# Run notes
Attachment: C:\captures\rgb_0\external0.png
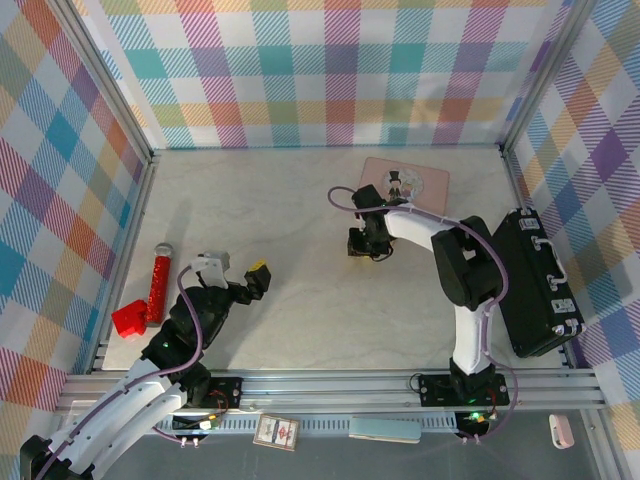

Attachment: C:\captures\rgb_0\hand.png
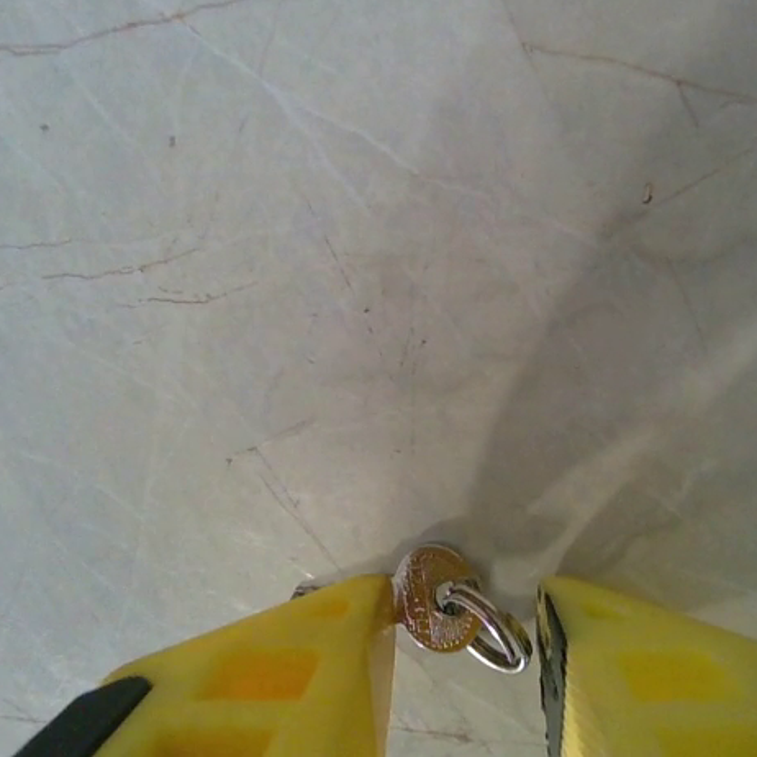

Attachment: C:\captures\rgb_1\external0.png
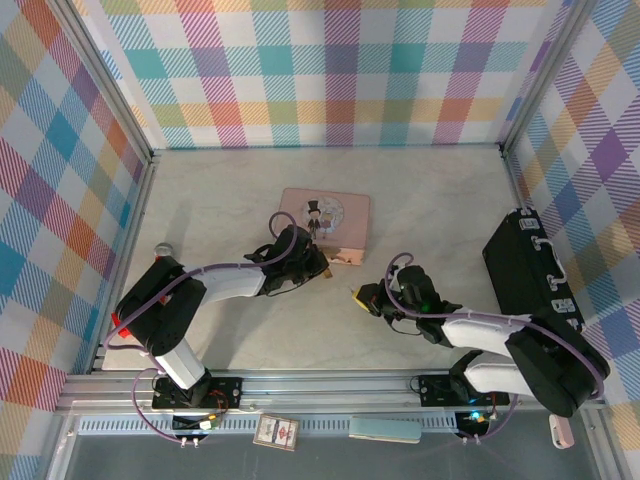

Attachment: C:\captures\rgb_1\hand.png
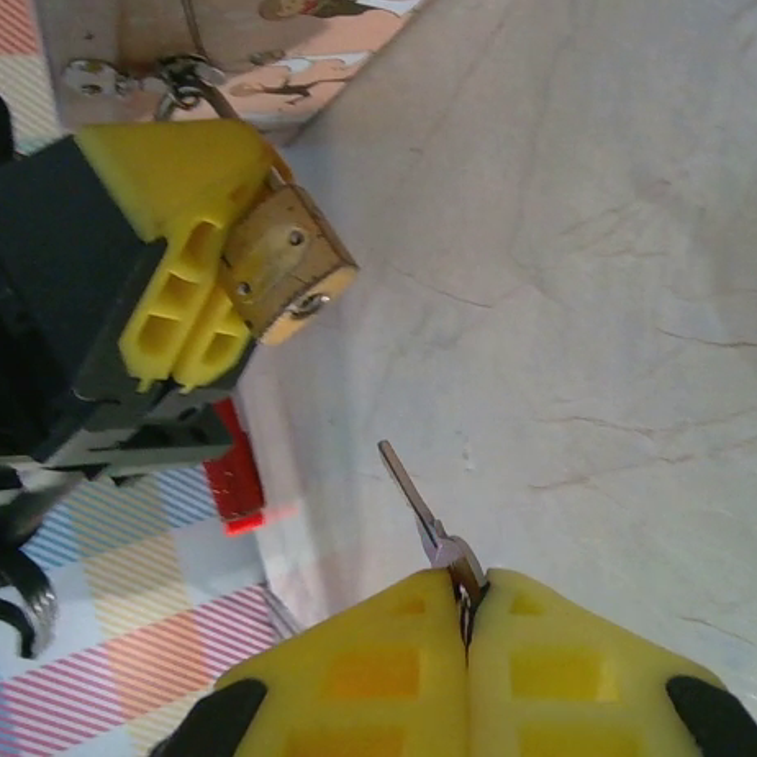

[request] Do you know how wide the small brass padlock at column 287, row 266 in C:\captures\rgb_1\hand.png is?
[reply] ~2.9cm
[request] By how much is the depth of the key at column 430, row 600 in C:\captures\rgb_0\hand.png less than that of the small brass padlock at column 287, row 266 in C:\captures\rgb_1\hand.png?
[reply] 5.7cm
